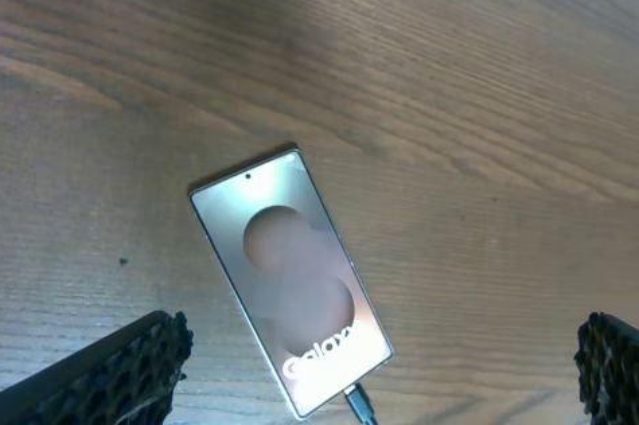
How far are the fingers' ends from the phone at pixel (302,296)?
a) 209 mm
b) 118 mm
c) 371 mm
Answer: a) 209 mm
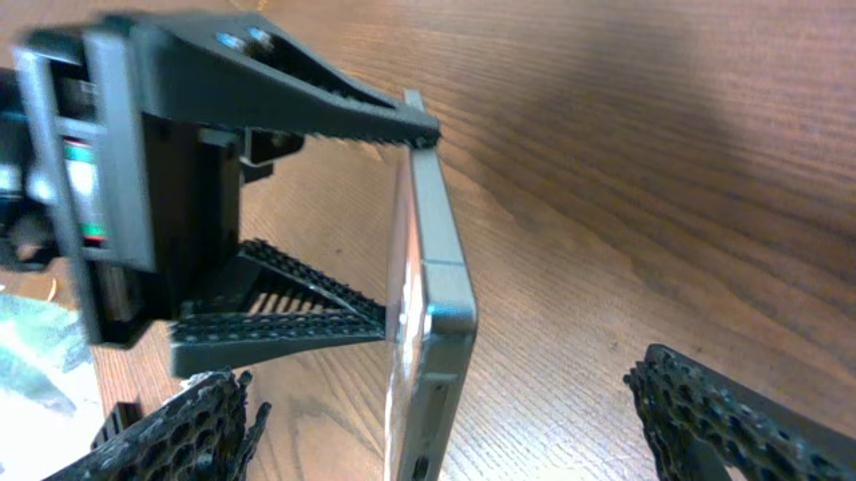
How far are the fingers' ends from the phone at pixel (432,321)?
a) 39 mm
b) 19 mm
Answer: a) 39 mm
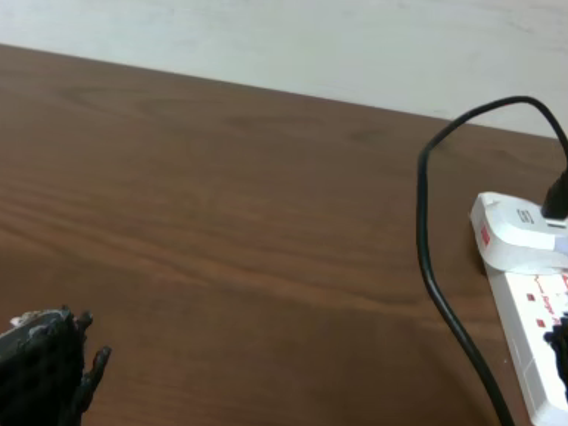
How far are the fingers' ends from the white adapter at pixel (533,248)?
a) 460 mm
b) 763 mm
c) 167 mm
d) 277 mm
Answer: d) 277 mm
